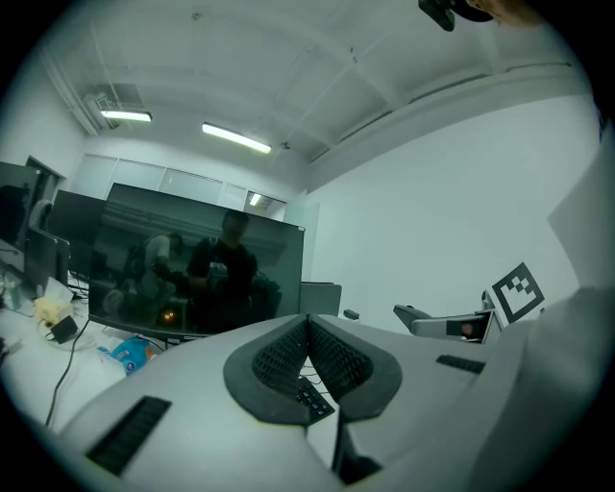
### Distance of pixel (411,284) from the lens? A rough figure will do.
1.3 m.

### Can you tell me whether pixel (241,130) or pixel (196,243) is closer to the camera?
Pixel (196,243) is nearer the lens.

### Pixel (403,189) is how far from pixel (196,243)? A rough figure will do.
It's about 1.9 m.

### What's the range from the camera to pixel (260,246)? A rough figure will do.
Estimated at 0.4 m.

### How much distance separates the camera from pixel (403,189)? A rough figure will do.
1.5 m.

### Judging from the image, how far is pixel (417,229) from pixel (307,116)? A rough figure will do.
About 3.1 m.

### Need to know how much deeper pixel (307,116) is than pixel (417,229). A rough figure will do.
The gap is 1.2 m.

